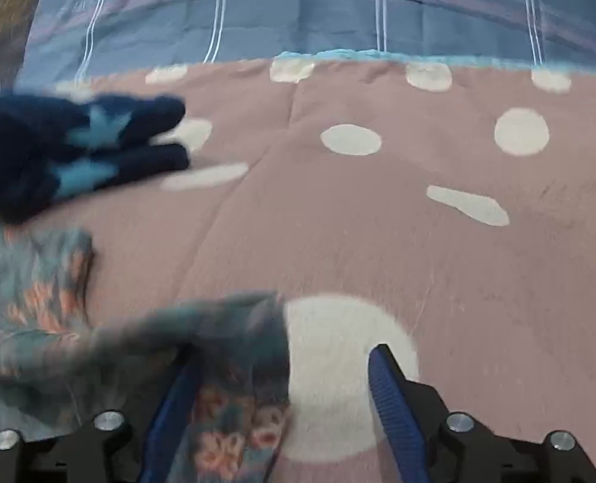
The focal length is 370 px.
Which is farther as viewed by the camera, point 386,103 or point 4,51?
point 4,51

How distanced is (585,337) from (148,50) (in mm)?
781

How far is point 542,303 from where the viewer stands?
14.4cm

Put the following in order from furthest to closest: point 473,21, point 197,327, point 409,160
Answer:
point 473,21
point 409,160
point 197,327

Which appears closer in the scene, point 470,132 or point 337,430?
point 337,430

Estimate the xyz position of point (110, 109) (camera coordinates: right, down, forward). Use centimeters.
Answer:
(-14.8, -10.7, 25.3)

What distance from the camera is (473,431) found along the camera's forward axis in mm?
70

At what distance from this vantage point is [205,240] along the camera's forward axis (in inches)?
7.17

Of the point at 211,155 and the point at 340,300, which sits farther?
the point at 211,155

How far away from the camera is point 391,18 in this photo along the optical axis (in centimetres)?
55.5

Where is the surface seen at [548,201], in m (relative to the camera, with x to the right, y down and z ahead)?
(0.224, -0.038, 0.272)

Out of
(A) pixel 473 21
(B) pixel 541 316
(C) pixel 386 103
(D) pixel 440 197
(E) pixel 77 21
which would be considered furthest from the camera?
(E) pixel 77 21

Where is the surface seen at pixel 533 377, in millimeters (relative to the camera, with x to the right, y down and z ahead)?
(95, 53, 117)

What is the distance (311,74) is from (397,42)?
0.206m

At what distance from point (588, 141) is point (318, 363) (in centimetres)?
39.2

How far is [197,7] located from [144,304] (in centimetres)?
67.0

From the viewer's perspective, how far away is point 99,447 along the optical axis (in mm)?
61

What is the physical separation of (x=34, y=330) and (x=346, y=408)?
0.143 meters

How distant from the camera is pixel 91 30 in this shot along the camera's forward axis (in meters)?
0.627

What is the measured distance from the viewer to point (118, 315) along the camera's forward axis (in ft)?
0.486

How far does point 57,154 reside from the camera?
0.740ft

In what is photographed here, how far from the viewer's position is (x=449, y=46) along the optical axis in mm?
554

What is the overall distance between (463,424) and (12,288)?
220 millimetres
